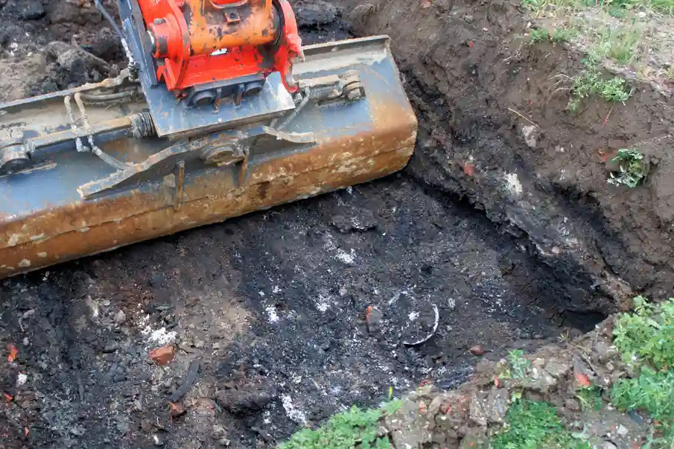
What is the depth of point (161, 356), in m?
4.602
